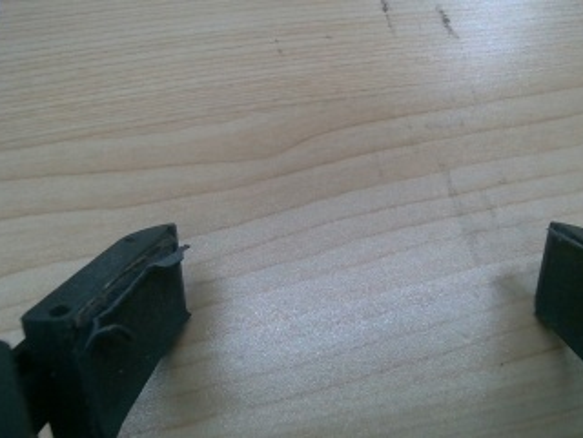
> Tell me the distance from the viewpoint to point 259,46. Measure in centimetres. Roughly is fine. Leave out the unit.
14
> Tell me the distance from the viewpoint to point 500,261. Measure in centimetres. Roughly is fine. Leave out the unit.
10
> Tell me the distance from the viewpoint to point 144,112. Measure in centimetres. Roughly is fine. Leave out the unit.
13
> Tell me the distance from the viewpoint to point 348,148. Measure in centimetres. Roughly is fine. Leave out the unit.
12
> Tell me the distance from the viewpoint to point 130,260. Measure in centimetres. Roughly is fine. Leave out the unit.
7
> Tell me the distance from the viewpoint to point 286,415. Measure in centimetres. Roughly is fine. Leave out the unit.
9
